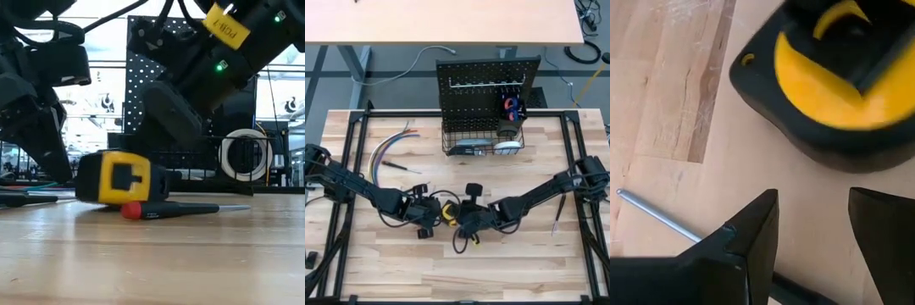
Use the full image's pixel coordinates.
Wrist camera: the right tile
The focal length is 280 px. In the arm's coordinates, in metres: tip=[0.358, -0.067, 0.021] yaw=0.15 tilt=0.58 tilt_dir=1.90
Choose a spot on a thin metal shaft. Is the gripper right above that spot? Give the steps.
Thin metal shaft: at (656, 215)
Going straight down, the gripper lands at: (818, 206)
Offset right in the picture ≈ -0.086 m
Offset up in the picture ≈ -0.004 m
Picture right, in the arm's axes = (cos(yaw), sin(yaw)) = (cos(0.15), sin(0.15)) = (0.989, 0.149)
Picture up, in the arm's axes = (-sin(yaw), cos(yaw)) = (-0.149, 0.989)
Move = offset right × picture right + offset up × picture up = -0.086 × (0.989, 0.149) + (-0.004) × (-0.149, 0.989) = (-0.084, -0.017) m
New position = tip + move = (0.358, -0.067) + (-0.084, -0.017) = (0.274, -0.084) m
Distance to move = √((-0.084)² + (-0.017)²) = 0.086 m
Lined up (within 0.02 m)? 0.086 ≥ 0.02, so no
